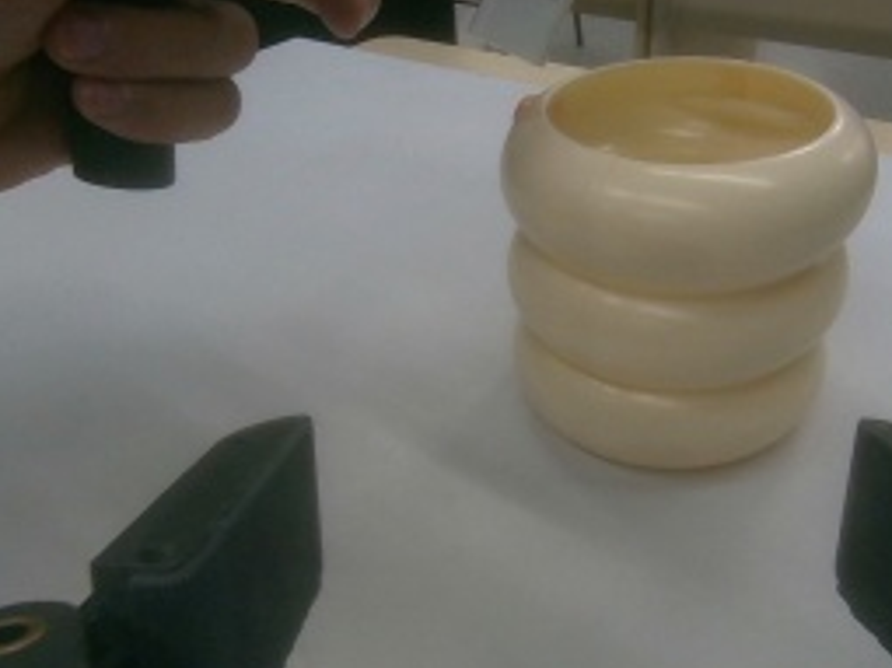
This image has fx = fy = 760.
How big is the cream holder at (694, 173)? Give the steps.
Real size ≈ 12.8 cm
Edge pixels: (687, 61), (687, 466)
Size in pixels = 466 − 61 = 405 px
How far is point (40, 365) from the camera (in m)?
0.30
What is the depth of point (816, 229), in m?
0.19
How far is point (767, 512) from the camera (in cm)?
23.0
